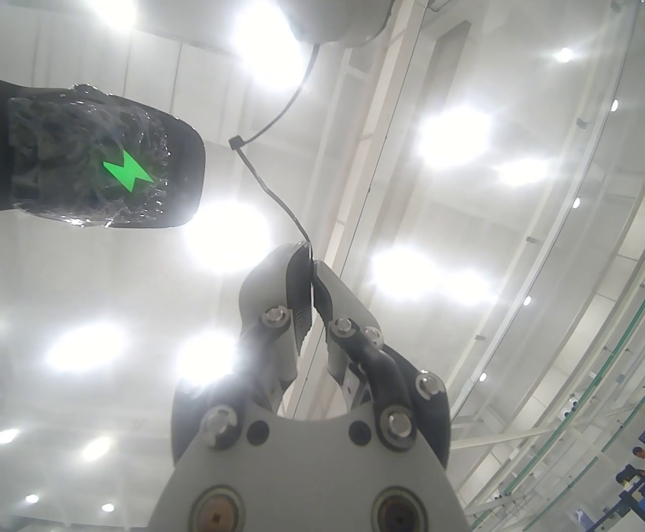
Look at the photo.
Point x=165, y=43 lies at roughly 124 in from the camera.
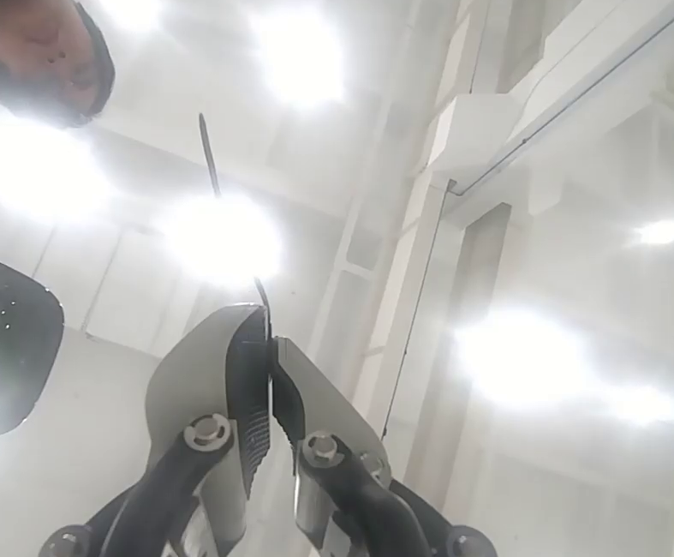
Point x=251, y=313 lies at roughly 4 in from the camera.
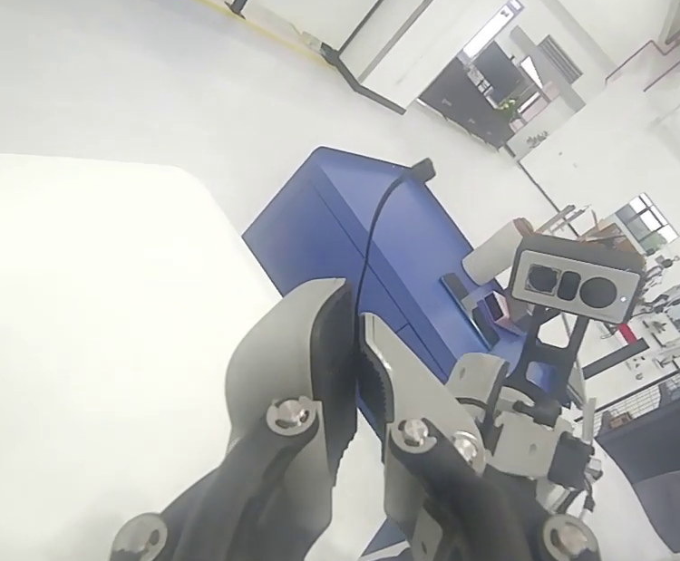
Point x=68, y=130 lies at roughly 62 in from the camera.
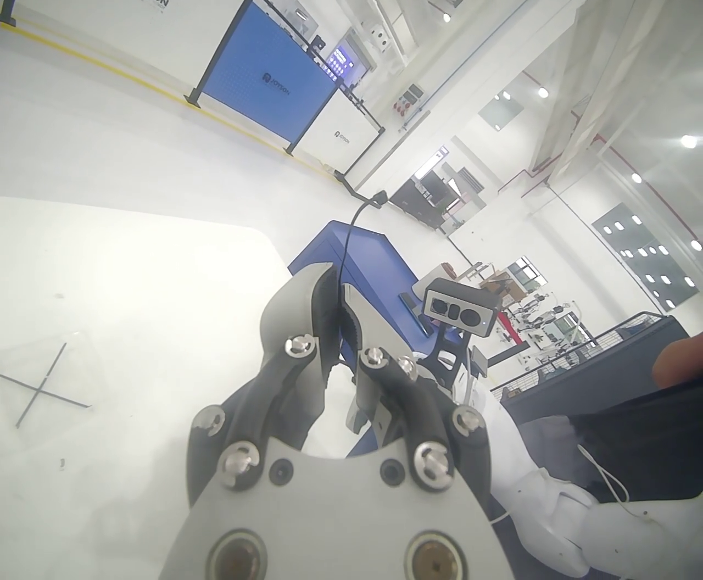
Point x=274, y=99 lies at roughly 115 in from the camera.
